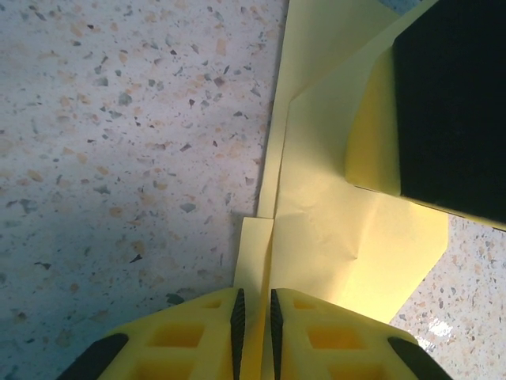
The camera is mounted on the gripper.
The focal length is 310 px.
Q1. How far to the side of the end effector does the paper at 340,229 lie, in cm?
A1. Right: 3.0 centimetres.

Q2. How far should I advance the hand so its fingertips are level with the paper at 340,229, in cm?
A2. Around 2.6 centimetres.

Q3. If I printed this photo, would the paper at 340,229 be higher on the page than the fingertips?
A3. Yes.

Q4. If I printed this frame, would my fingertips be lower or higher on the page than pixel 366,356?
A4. Higher.

